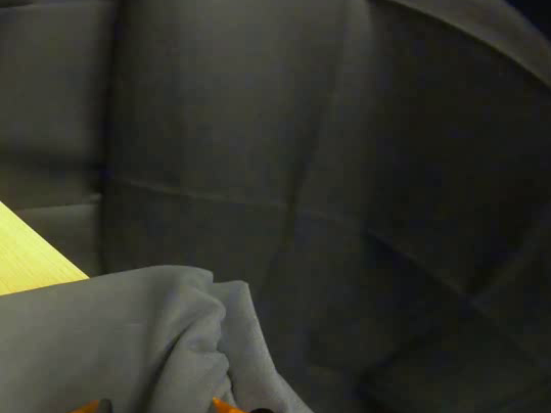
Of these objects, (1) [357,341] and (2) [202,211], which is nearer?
(2) [202,211]

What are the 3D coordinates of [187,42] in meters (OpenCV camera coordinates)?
(-0.073, -0.207, 0.311)

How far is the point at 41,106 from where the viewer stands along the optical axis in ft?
0.971

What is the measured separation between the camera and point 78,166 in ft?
1.189

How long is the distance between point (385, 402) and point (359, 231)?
0.362m

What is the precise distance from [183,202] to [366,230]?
0.239 metres

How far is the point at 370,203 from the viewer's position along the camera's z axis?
0.411 metres

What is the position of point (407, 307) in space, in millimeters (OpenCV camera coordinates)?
(209, 150, 446)

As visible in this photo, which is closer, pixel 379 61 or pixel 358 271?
pixel 379 61

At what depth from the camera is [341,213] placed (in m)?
0.417

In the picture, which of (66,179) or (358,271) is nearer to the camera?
(66,179)

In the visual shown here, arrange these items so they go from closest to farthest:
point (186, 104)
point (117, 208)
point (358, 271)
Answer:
point (186, 104) < point (117, 208) < point (358, 271)

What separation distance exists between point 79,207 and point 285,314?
13.84 inches

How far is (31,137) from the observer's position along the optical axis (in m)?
0.304

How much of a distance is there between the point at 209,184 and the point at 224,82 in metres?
0.138

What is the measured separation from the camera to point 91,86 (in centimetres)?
32.6

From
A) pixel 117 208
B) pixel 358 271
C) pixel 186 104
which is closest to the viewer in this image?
pixel 186 104

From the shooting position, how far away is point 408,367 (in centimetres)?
45.4

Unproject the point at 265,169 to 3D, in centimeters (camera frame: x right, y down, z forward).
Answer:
(-1.0, -4.9, 38.5)

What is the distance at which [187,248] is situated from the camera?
0.412 m

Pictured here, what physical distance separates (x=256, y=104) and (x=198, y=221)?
176 mm

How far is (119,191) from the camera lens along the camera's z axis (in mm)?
382

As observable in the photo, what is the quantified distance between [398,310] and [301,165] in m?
0.277
